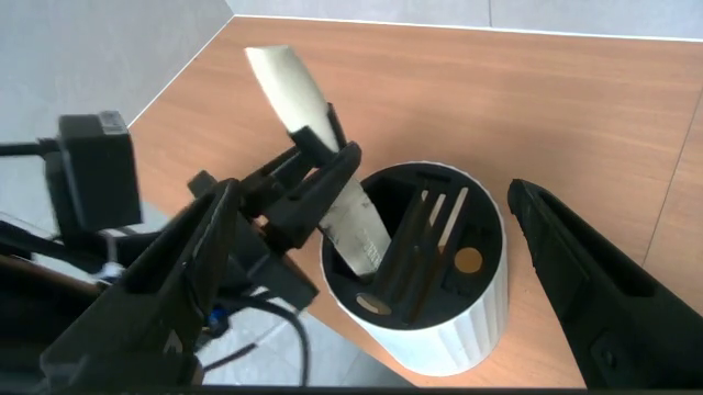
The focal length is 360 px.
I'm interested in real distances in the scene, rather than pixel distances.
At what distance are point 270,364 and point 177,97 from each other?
1.030 meters

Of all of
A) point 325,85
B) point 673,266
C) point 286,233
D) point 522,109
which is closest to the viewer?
point 286,233

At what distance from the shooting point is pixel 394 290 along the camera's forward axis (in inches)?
10.55

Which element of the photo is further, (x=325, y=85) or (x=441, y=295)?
(x=325, y=85)

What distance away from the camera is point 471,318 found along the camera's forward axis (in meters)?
0.262

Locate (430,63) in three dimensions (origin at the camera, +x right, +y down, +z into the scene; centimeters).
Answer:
(16.2, -26.3, 71.2)

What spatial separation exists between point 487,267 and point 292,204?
0.145 m

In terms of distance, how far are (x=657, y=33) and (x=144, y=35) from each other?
1098 millimetres

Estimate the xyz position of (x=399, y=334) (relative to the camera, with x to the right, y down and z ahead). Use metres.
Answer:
(0.037, 0.101, 0.259)

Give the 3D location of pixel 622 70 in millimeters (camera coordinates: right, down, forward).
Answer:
(421, -191, 546)

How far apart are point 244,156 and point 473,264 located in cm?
59.9

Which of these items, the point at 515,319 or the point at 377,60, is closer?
the point at 515,319

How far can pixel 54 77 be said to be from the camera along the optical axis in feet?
2.726

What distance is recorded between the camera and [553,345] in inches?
15.16

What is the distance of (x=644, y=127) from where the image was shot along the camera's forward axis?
48.4 cm

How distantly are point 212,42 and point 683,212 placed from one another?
116.1 centimetres

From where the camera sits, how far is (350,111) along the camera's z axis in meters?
0.715

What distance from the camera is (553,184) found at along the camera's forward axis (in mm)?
485

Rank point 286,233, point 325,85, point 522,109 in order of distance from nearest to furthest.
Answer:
point 286,233 < point 522,109 < point 325,85

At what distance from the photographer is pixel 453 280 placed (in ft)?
0.850

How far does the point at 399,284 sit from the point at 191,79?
975 mm

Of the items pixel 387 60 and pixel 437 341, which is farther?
pixel 387 60

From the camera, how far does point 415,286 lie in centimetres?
26.6
